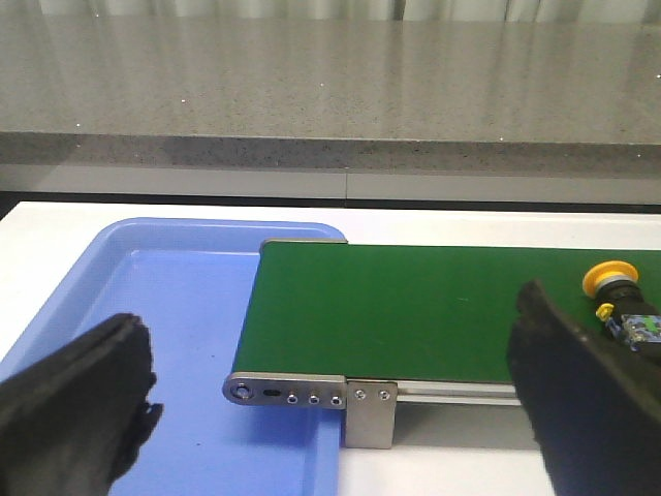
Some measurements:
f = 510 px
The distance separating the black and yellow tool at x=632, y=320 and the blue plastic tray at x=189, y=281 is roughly 38.5 cm.
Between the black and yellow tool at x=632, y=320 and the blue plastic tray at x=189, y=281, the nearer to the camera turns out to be the black and yellow tool.
